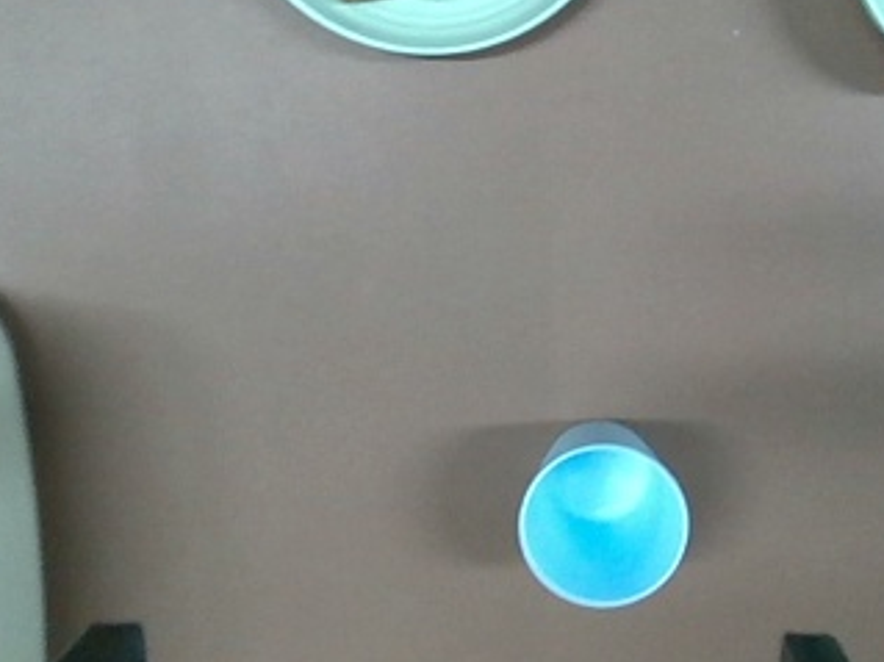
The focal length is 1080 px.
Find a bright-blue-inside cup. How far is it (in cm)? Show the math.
Pixel: (608, 516)
Edge pixels: (519, 526), (688, 526)
Size in pixels = 688 - 519 = 169 px
Real size ≈ 8.0 cm
Distance from the camera = focal length · real size / size in pixels = 1080 · 8.0 / 169 = 51.1 cm
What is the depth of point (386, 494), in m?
0.576
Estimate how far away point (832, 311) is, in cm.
56.1
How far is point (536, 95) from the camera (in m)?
0.547
